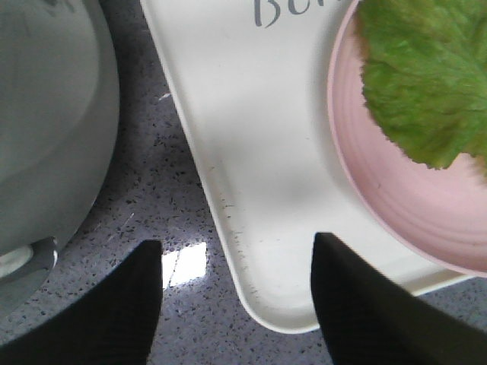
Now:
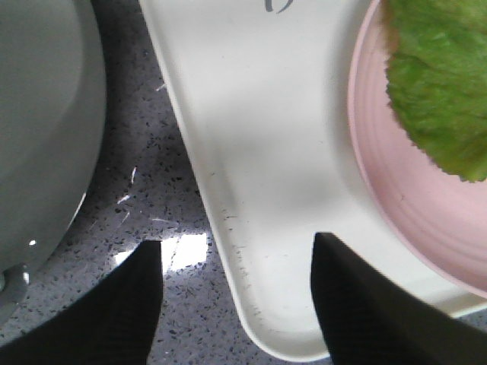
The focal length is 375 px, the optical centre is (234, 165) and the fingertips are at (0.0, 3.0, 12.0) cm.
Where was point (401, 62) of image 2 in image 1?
[373, 67]
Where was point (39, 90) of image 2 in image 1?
[61, 93]
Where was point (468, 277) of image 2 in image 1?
[442, 254]
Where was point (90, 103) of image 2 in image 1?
[105, 105]
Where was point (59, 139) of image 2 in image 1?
[78, 136]
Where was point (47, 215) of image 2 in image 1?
[67, 204]
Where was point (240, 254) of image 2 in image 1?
[238, 239]
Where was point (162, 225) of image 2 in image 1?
[168, 214]
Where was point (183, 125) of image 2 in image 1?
[186, 125]
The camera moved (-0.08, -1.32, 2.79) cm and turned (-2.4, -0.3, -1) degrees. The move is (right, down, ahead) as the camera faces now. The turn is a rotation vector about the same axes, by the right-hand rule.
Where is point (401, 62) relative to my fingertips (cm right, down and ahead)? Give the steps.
Match in image 1: (373, 67)
Lens distortion: small
Corrected for the turn = (373, 67) rotated by (2.4, 0.3, 1) degrees = (379, 52)
Shift in x = 379 − 401 = -22 px
Pixels from centre = 379 − 234 = 145 px
Depth = (focal length × move right − pixels from centre × move ahead) ÷ shift = (375 × (-0.08) − 145 × 2.79) ÷ (-22) = (-30 − 404.55) ÷ (-22) = -434.55 ÷ (-22) = 19.8 cm
Right of the camera = (x − centre x) × depth ÷ focal length = (401 − 234) × 19.8 ÷ 375 = 8.8 cm
Down from the camera = (y − centre y) × depth ÷ focal length = (62 − 165) × 19.8 ÷ 375 = -5.4 cm
From the fingertips = (right, down, depth) − fingertips = (8.8, -5.4, 19.8) − (0.0, 3.0, 12.0) = (8.8, -8.4, 7.8) cm
Between the fingers? no
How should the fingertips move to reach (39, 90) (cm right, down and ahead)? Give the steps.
Match in image 1: (61, 93)
Lens distortion: small
Corrected for the turn = (61, 93) rotated by (2.4, 0.3, 1) degrees = (63, 74)
Shift in x = 63 − 39 = 24 px
Pixels from centre = 63 − 234 = -171 px
Depth = (focal length × move right − pixels from centre × move ahead) ÷ shift = (375 × (-0.08) − (-171) × 2.79) ÷ 24 = (-30 − (-477.09)) ÷ 24 = 447.09 ÷ 24 = 18.6 cm
Right of the camera ≈ -9.5 cm
Down from the camera ≈ -3.7 cm
From the fingertips = (right, down, depth) − fingertips = (-9.5, -3.7, 18.6) − (0.0, 3.0, 12.0) = (-9.5, -6.7, 6.6) cm
Between the fingers? no
